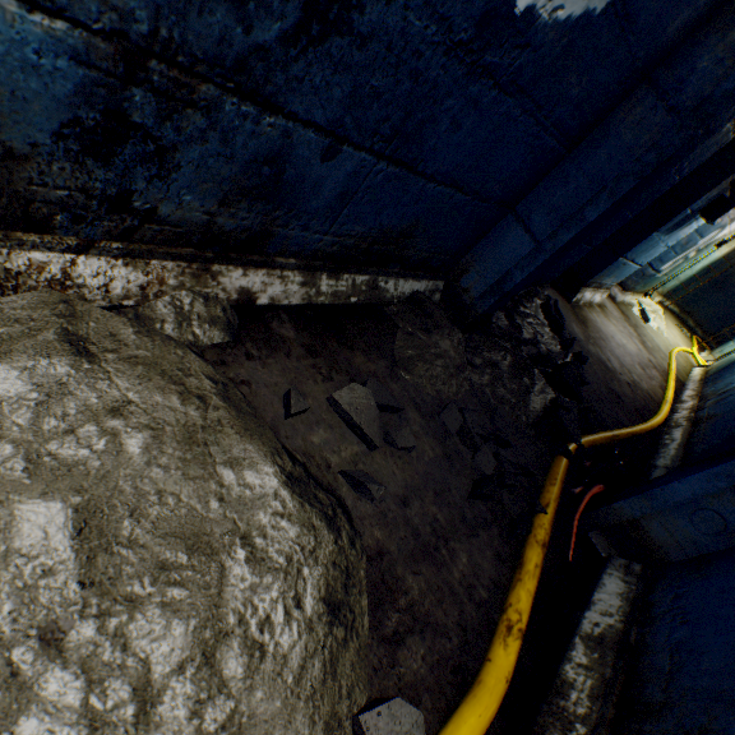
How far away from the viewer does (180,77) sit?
0.80 m

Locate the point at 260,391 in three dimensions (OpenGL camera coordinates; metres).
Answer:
(-0.33, -0.07, -1.26)

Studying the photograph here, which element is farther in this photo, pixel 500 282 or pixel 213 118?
pixel 500 282

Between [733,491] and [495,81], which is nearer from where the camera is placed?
[495,81]

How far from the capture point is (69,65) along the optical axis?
70cm

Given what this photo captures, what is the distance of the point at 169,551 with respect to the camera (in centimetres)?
82

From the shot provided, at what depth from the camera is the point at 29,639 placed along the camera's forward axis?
0.66 meters

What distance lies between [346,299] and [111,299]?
91 centimetres

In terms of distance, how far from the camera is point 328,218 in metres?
1.38

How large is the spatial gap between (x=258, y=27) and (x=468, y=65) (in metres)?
0.62

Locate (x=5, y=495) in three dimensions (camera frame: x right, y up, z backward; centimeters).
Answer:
(-61, -22, -68)

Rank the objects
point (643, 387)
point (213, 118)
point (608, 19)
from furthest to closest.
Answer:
point (643, 387) → point (608, 19) → point (213, 118)

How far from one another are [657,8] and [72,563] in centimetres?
217

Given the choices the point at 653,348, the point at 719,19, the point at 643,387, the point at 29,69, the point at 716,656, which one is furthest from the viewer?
the point at 653,348

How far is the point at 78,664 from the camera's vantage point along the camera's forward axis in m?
0.67

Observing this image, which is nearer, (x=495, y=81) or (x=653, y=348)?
(x=495, y=81)

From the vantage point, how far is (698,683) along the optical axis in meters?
1.10

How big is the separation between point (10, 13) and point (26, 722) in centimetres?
106

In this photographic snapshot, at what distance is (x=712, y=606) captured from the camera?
53.4 inches

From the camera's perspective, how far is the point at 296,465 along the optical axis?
114 centimetres

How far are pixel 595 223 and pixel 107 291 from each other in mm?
1915

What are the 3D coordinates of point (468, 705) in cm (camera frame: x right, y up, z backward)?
(26, -87, -103)

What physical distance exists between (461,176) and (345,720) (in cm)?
169
